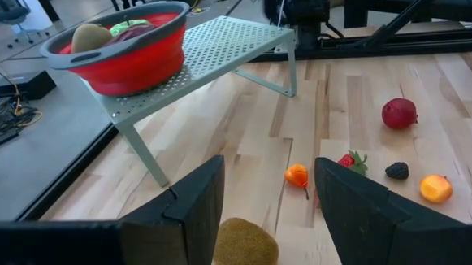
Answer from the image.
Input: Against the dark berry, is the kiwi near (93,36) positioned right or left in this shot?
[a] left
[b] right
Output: a
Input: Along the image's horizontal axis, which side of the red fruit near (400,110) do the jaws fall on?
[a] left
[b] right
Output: a
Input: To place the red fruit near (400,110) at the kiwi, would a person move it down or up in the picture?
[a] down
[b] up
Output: b
